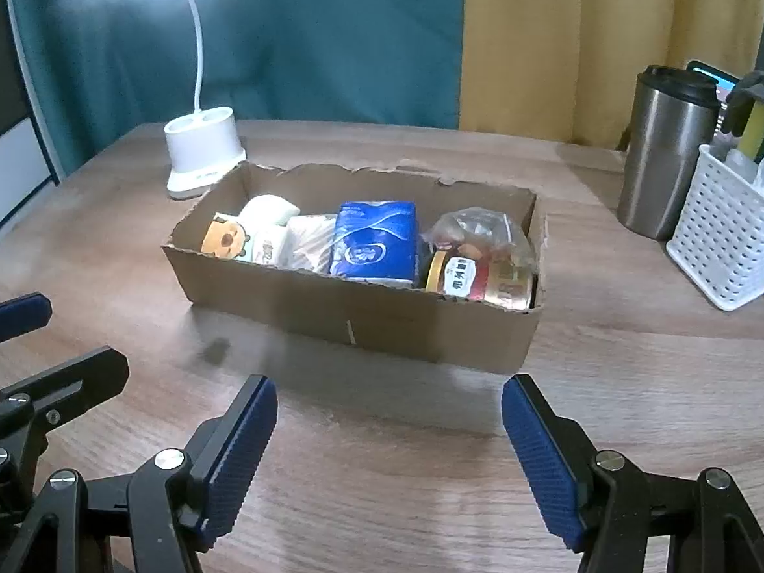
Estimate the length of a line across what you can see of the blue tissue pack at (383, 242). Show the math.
Real size ≈ 5.5 cm
Edge pixels: (335, 240), (417, 245)
Size in the image = √((417 − 335)² + (245 − 240)²) = 82 px
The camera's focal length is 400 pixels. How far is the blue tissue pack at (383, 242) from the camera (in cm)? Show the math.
Distance = focal length × real size / size in the image = 400 × 5.5 / 82 = 26.8 cm
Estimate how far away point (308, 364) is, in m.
0.26
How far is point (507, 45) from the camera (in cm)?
43.5
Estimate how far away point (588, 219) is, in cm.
37.6
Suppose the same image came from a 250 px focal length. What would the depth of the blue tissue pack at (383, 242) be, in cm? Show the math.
Distance = focal length × real size / size in the image = 250 × 5.5 / 82 = 16.8 cm
